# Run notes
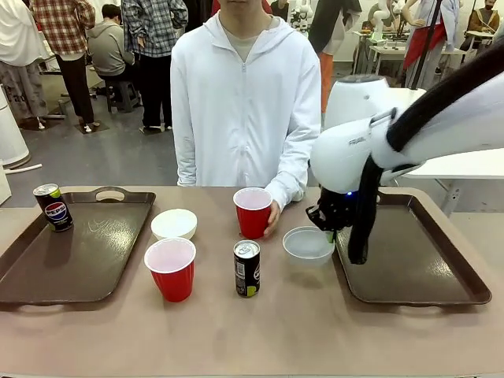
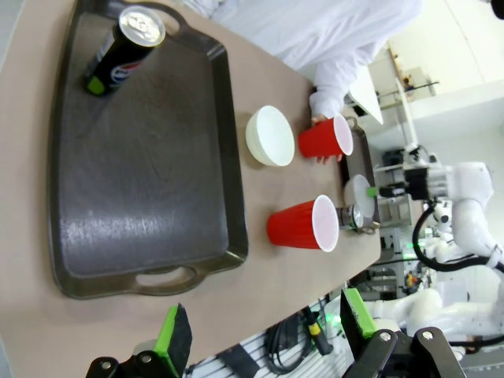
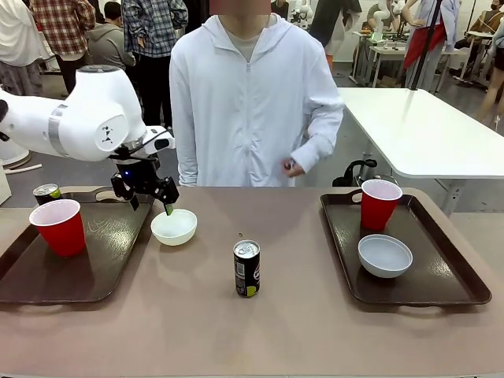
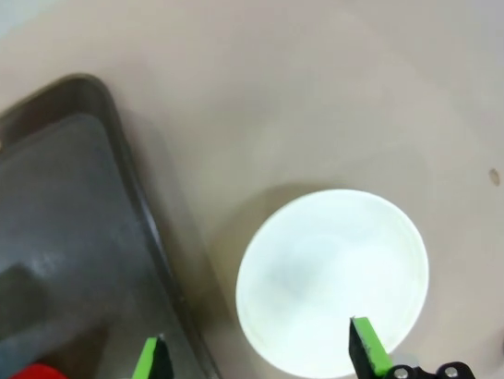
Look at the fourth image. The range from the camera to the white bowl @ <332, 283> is two hundred eleven millimetres.
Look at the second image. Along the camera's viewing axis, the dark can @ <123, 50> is two hundred twenty-eight millimetres out.
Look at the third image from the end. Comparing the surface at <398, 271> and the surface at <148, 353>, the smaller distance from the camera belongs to the surface at <148, 353>.
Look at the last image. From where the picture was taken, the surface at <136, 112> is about two hundred seven millimetres away.
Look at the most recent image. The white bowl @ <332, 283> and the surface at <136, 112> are one hundred seventy-one millimetres apart.
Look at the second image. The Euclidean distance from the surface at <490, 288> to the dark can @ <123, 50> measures five thousand sixteen millimetres.
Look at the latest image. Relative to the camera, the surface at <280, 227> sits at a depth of one hundred seventy-three millimetres.
